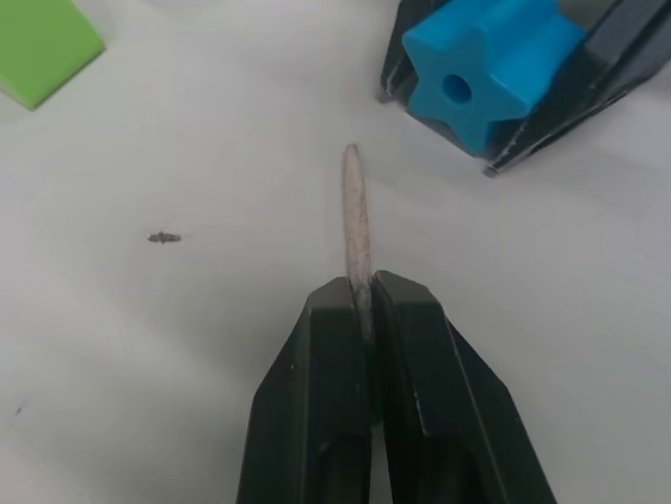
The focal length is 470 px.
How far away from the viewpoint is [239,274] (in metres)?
0.106

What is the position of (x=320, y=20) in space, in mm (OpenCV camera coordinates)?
(-4, -68, 139)

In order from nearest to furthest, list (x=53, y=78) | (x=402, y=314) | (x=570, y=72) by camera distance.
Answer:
(x=402, y=314) < (x=570, y=72) < (x=53, y=78)

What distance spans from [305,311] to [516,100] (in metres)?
0.061

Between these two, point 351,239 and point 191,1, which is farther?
point 191,1

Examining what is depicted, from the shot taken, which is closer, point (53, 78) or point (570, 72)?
point (570, 72)

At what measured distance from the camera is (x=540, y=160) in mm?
115

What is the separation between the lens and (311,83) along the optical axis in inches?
5.03

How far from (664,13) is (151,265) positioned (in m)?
0.115

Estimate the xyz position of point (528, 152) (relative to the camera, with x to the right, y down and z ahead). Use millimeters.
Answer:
(43, -23, 107)

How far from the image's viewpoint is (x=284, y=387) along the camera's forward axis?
6.6cm

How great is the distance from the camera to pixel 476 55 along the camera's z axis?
0.095 metres

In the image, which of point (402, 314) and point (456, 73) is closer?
point (402, 314)

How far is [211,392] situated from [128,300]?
2.9cm

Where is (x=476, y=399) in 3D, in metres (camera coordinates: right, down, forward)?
(0.019, 0.019, 0.063)

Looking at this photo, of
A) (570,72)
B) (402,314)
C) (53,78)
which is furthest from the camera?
(53,78)

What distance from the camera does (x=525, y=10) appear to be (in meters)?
0.096

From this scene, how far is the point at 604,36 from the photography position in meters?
0.092

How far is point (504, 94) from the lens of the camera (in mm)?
97

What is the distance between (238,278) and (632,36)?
0.092 m

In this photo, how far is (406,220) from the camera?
0.358 feet

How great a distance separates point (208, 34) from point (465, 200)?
0.304 ft

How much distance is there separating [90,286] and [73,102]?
6.2 cm
